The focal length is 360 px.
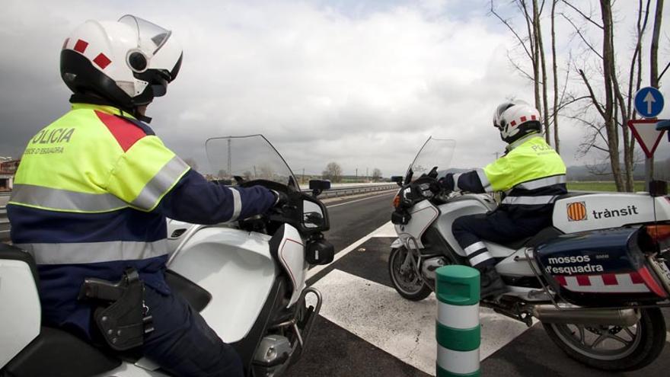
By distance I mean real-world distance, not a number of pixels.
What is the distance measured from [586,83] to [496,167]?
1023 centimetres

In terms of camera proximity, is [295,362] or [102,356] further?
[295,362]

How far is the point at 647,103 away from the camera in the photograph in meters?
5.52

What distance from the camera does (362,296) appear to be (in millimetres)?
4418

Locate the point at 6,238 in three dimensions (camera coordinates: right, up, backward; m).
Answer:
(-7.75, -1.19, -8.54)

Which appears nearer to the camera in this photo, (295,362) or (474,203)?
(295,362)

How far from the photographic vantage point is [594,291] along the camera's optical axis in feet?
8.07

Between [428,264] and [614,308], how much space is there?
1576 mm

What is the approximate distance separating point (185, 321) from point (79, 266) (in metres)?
0.50

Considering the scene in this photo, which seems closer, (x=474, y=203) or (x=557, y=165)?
(x=557, y=165)

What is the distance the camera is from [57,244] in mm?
1358

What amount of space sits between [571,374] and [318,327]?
6.91ft

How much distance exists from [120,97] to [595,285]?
3042 millimetres

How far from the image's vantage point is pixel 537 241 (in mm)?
2926

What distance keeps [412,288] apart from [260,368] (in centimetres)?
257

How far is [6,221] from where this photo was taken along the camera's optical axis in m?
9.94

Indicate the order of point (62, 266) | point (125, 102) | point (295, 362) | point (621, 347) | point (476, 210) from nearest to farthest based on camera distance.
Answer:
point (62, 266) < point (125, 102) < point (295, 362) < point (621, 347) < point (476, 210)

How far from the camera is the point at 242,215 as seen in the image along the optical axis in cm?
191

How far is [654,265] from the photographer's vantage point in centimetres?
230

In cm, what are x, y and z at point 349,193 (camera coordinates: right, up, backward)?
(119, -39, -3055)

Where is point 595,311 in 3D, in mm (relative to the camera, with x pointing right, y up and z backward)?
(1801, -847, -2500)

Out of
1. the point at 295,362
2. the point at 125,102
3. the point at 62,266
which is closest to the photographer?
the point at 62,266

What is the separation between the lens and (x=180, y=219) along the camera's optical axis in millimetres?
1652
